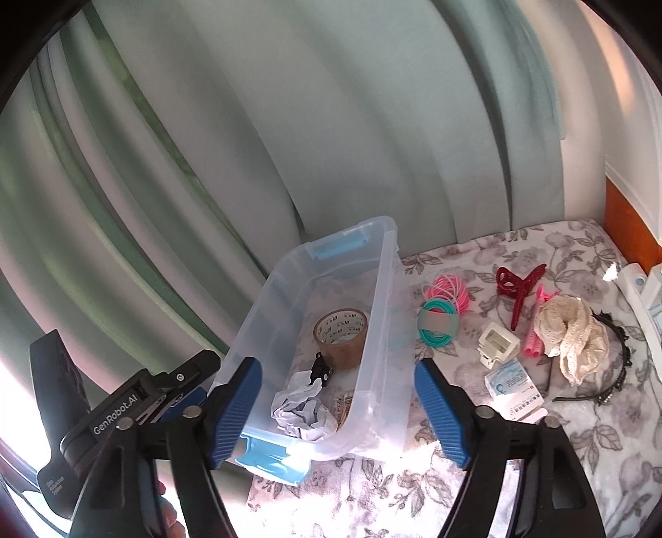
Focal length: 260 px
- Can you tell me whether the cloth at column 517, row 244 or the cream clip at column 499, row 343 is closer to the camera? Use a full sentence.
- In the depth comparison of the cloth at column 517, row 244 and the cream clip at column 499, row 343, the closer one is the cream clip.
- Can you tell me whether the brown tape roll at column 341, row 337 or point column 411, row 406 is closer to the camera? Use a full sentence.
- In the depth comparison of the brown tape roll at column 341, row 337 and point column 411, row 406, the closer one is point column 411, row 406.
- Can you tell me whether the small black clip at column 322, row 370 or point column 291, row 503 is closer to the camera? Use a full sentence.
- In the depth comparison of the small black clip at column 322, row 370 and point column 291, row 503, the closer one is point column 291, row 503.
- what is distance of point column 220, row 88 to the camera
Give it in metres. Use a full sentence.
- Measured from the camera, point column 220, row 88 is 0.289 metres away.
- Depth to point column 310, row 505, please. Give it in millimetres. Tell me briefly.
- Point column 310, row 505 is at a depth of 254 millimetres.
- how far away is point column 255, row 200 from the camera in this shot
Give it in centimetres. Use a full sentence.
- The z-distance from the camera to point column 255, row 200 is 43.3 centimetres.
